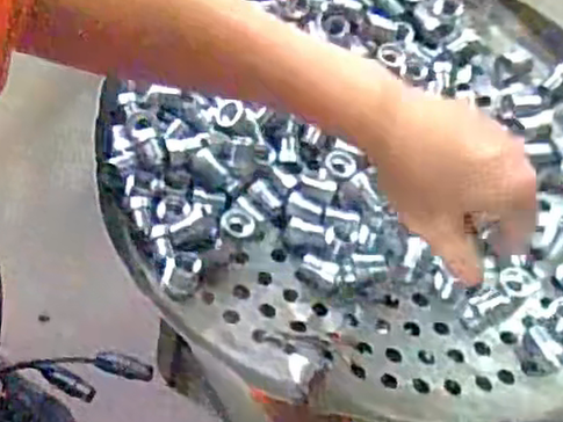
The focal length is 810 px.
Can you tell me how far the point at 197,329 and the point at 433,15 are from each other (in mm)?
331

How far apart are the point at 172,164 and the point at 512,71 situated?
11.17 inches

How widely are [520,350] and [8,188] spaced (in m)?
0.522

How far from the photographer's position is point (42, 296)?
0.799 m

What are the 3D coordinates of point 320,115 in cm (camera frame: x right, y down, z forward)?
(2.0, -5.0, 42.2)

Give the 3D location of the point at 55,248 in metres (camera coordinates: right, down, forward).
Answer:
(-0.229, 0.038, 0.796)

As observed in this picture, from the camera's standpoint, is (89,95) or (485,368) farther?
(89,95)

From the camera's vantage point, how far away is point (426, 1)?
650 millimetres

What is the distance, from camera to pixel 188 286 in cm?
47.4

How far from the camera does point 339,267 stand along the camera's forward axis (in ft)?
1.674

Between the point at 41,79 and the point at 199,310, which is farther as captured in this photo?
the point at 41,79

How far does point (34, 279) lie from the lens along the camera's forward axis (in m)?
0.797

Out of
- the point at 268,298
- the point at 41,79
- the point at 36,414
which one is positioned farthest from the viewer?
the point at 41,79

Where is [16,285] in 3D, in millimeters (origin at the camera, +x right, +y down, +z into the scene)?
(-268, 77, 795)

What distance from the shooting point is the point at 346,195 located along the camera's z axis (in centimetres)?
54.2

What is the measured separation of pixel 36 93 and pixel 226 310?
0.431 m

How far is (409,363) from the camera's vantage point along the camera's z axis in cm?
48.7

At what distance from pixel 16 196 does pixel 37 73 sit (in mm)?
128

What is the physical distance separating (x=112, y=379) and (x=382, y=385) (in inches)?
20.43

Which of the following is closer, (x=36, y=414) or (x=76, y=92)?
(x=36, y=414)

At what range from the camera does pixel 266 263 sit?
1.682ft

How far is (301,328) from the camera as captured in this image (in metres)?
0.485

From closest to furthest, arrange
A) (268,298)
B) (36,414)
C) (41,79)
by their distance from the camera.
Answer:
(36,414) < (268,298) < (41,79)
